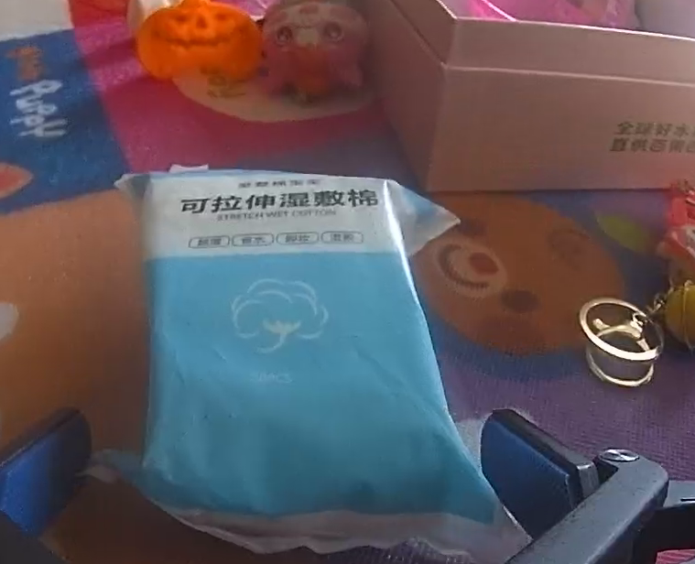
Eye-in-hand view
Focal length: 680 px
What distance separates the surface at (337, 504) from the camera? Report lengths in inches. No need to be exact. 5 in
I need to know which of the surface at (599, 264) and the surface at (175, 509) is farther from the camera. the surface at (599, 264)
Give the depth of the surface at (106, 555) relative to the camera. Report lengths in inches. No need to be exact. 5 in
